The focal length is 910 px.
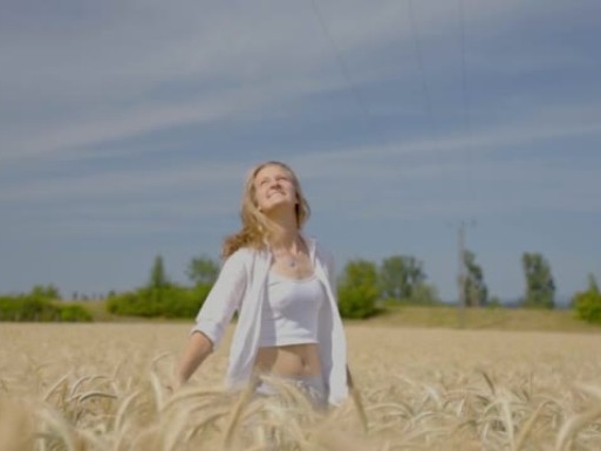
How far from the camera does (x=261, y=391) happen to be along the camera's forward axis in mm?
4004

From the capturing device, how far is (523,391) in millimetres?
3609

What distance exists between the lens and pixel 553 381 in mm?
7791

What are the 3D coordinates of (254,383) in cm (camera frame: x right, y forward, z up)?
(-8, 162, -28)

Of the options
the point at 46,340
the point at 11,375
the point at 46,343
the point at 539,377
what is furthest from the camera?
the point at 46,340

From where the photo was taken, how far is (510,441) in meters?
1.97

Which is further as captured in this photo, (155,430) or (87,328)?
(87,328)

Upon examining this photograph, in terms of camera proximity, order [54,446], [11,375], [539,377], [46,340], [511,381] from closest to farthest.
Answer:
[54,446] < [11,375] < [511,381] < [539,377] < [46,340]

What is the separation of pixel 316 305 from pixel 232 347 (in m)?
0.52

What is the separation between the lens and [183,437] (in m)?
1.47

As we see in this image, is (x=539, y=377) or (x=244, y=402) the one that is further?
(x=539, y=377)

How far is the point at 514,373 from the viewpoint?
373 inches

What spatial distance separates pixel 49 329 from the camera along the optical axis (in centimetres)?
3814

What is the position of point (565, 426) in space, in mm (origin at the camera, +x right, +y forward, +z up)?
(427, 1490, -325)

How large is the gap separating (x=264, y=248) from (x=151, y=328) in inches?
1783

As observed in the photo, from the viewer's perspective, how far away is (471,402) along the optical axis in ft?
10.3

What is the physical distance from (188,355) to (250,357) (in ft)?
1.79

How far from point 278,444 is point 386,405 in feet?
2.73

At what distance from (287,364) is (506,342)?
35302mm

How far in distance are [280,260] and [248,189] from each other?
415 mm

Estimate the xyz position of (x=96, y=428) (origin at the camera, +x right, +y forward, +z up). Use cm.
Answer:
(-42, 187, -42)

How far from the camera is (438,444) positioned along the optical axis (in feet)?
5.36

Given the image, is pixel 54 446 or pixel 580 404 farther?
pixel 580 404
